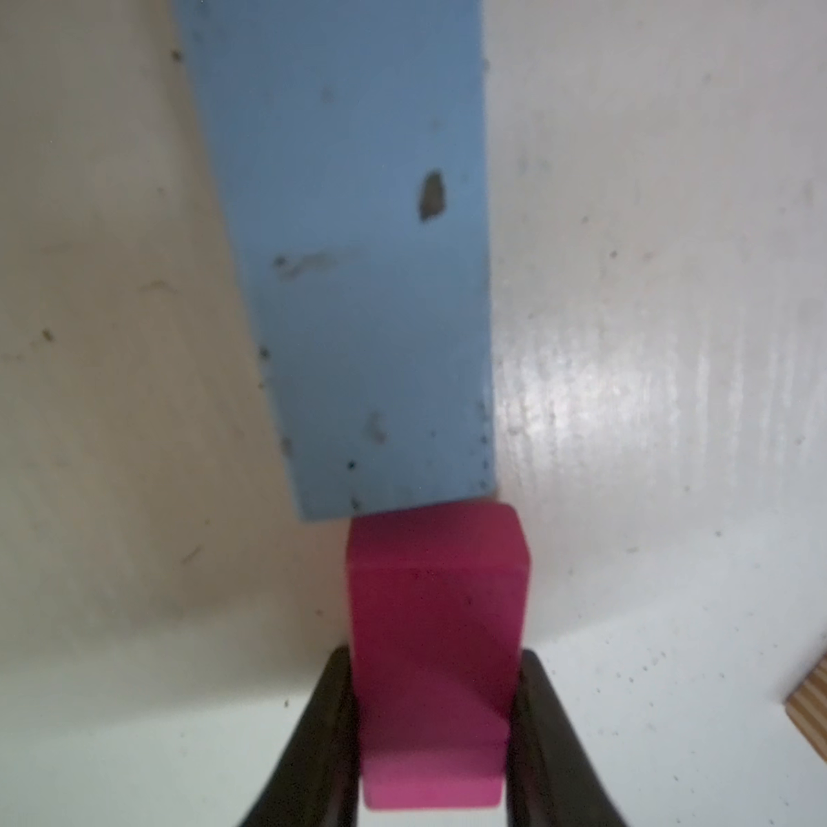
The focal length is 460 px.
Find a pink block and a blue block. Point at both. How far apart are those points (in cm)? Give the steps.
Pink block: pixel (439, 561), depth ≈ 6.9 cm
Blue block: pixel (365, 308), depth ≈ 5.3 cm
Gap in the image plane ≈ 3.3 cm
Depth gap = 6.9 - 5.3 = 1.6 cm
Distance = sqrt(gap in the image plane^2 + depth gap^2) = sqrt(3.3^2 + 1.6^2) = 3.7 cm
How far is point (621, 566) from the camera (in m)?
0.094
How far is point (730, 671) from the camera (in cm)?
11.4
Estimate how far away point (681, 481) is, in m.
0.087
